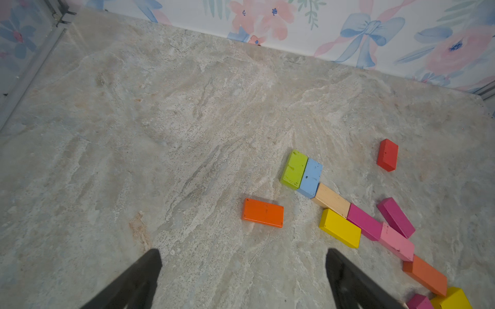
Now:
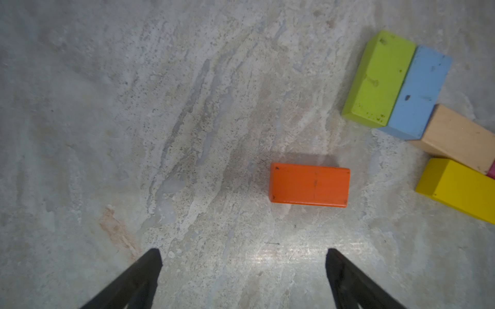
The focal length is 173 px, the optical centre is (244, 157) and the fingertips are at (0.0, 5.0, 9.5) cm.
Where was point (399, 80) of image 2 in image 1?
[302, 169]
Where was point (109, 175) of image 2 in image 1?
[148, 192]
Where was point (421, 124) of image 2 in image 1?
[314, 190]
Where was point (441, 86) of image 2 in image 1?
[320, 175]
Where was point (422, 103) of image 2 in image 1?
[313, 181]
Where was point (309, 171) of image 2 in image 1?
[263, 204]
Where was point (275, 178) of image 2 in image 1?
[246, 204]
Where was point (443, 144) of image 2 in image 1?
[324, 201]
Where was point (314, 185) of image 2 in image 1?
[266, 211]
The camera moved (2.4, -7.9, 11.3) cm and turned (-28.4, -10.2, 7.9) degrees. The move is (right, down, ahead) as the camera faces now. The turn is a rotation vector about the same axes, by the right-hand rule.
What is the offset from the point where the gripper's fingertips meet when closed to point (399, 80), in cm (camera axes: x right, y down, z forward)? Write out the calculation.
Match in image 1: (302, 169)
Lens distortion: small
With the camera's turn undone = (302, 169) rotated by (28.4, 10.2, -7.9) degrees = (343, 62)
Parallax in x = 343 - 399 = -56 px
Pixels from centre = 343 - 244 = 99 px
Depth = (focal length * move right - pixels from centre * move ahead) / parallax = (173 * 2.4 - 99 * 11.3) / (-56) = (415.2 - 1118.7) / (-56) = -703.5 / (-56) = 12.6 cm
Right of the camera: about 11.4 cm
Down from the camera: about -5.3 cm
From the fingertips = (right, down, depth) - fingertips = (11.4, -5.3, 12.6) - (0.0, 5.0, 9.5) = (11.4, -10.3, 3.1) cm
Between the fingers? no
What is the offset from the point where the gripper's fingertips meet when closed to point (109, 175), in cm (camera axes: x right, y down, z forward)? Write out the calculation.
Match in image 1: (148, 192)
Lens distortion: small
With the camera's turn undone = (148, 192) rotated by (28.4, 10.2, -7.9) degrees = (184, 115)
Parallax in x = 184 - 109 = 75 px
Pixels from centre = 184 - 244 = -60 px
Depth = (focal length * move right - pixels from centre * move ahead) / parallax = (173 * 2.4 - (-60) * 11.3) / 75 = (415.2 - (-678)) / 75 = 1093.2 / 75 = 14.6 cm
Right of the camera: about -11.3 cm
Down from the camera: about 1.4 cm
From the fingertips = (right, down, depth) - fingertips = (-11.3, 1.4, 14.6) - (0.0, 5.0, 9.5) = (-11.3, -3.6, 5.1) cm
Between the fingers? no
